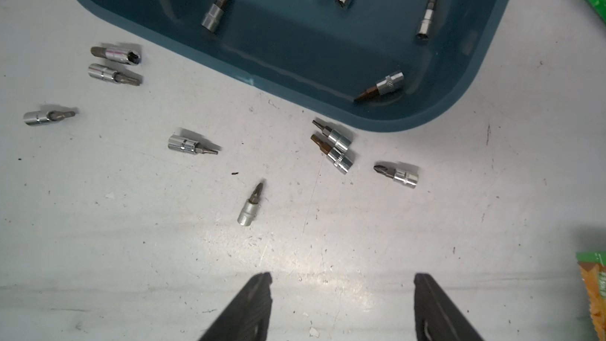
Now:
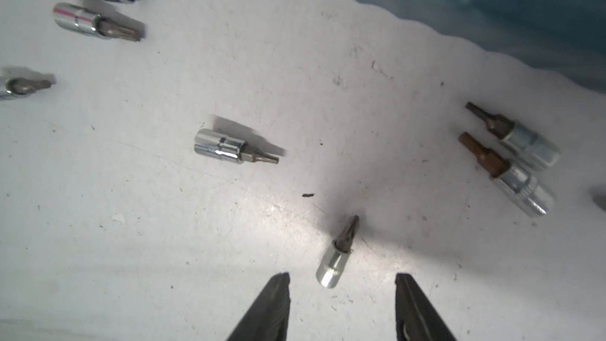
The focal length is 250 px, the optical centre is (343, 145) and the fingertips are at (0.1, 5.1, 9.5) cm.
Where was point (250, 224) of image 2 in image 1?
[199, 193]
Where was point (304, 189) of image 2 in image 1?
[233, 170]
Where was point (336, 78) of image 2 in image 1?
[251, 108]
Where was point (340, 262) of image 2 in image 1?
[251, 210]
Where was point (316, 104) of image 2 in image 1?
[240, 121]
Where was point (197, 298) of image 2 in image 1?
[161, 249]
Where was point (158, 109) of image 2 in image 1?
[146, 125]
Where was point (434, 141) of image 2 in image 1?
[301, 140]
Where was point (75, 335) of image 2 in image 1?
[62, 291]
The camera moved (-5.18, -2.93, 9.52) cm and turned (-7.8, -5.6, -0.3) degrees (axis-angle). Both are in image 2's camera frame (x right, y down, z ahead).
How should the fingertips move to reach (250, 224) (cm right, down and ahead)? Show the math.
Match in image 1: (199, 193)
Lens distortion: small
Without the rotation = (199, 193) rotated by (7.8, 5.6, 0.3) degrees = (232, 156)
Shift in y = 156 - 224 = -68 px
Pixels from centre = 156 - 145 = 11 px
Depth = (focal length * move down - pixels from centre * move ahead) / shift = (250 * (-2.93) - 11 * 9.52) / (-68) = (-732.5 - 104.72) / (-68) = -837.22 / (-68) = 12.3 cm
Right of the camera ≈ -4.6 cm
Down from the camera ≈ 3.6 cm
Offset = (right, down, depth) - fingertips = (-4.6, 3.6, 12.3) - (0.1, 5.1, 9.5) = (-4.7, -1.5, 2.8) cm
If I closed now, would that point be between the fingertips? no
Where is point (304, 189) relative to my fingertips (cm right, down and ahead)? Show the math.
Match in image 1: (233, 170)
Lens distortion: small
Without the rotation = (233, 170) rotated by (7.8, 5.6, 0.3) degrees = (261, 135)
Shift in y = 135 - 189 = -54 px
Pixels from centre = 135 - 145 = -10 px
Depth = (focal length * move down - pixels from centre * move ahead) / shift = (250 * (-2.93) - (-10) * 9.52) / (-54) = (-732.5 - (-95.2)) / (-54) = -637.3 / (-54) = 11.8 cm
Right of the camera = (x - centre x) * depth / focal length = (304 - 343) * 11.8 / 250 = -1.8 cm
Down from the camera = (y - centre y) * depth / focal length = (189 - 145) * 11.8 / 250 = 2.1 cm
Offset = (right, down, depth) - fingertips = (-1.8, 2.1, 11.8) - (0.1, 5.1, 9.5) = (-1.9, -3.0, 2.3) cm
If I closed now, would that point be between the fingertips? no
